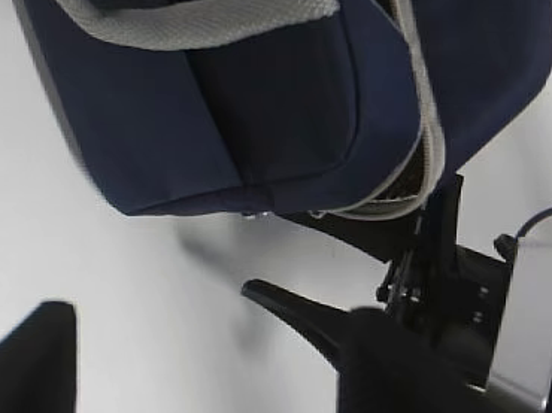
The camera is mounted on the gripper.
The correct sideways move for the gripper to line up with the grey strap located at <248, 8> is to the right.
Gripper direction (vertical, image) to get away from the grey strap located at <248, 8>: down.
